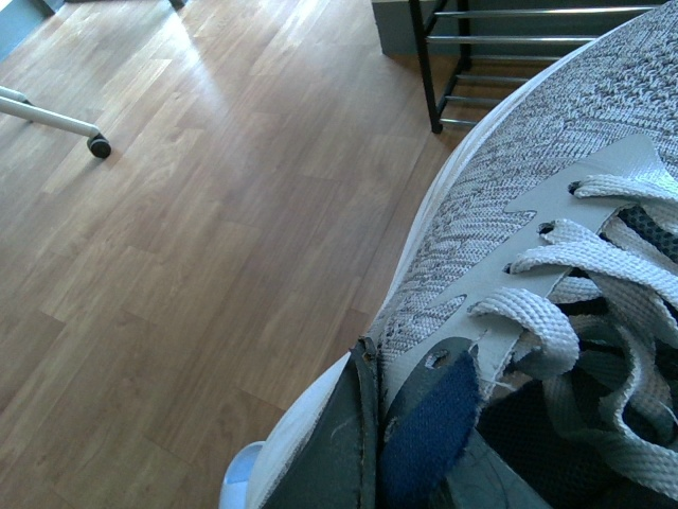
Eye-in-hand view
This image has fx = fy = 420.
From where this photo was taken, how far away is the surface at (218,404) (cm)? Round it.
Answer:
That's 66 centimetres.
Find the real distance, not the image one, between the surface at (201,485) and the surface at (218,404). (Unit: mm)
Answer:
~113 millimetres
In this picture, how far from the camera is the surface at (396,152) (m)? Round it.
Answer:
Approximately 0.80 metres.
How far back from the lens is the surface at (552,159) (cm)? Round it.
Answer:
About 11 centimetres from the camera.
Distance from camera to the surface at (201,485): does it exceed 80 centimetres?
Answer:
no
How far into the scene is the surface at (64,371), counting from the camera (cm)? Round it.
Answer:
It's 79 centimetres away.
